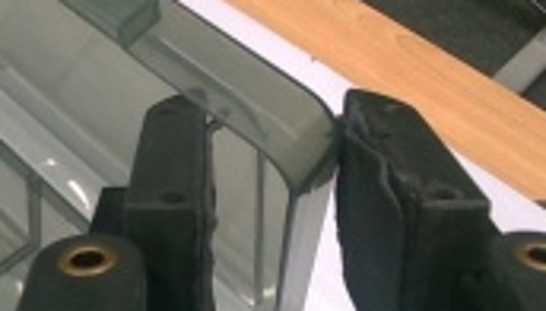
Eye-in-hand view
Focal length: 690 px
- Can you measure the spot at column 417, row 223 to the spot at column 33, row 217? In millimetres, please. Number only.
= 197
- depth from camera for the spot at column 23, row 176
In millimetres, please. Number only.
= 235
- Under 240 mm from the camera, the spot at column 331, row 20?
= no
- Which has the lower depth value, the spot at column 534, row 1 or the spot at column 280, row 87?
= spot at column 280, row 87
- Depth estimate for the spot at column 417, row 223, please. In millimetres, please. Number only.
= 77
- Relative to the camera, is the spot at column 33, row 217 farther off than the spot at column 414, row 141?
= yes
- Work out how far the spot at column 534, row 1 is from the spot at column 280, row 87. In millimetres, please. Number only.
= 1872
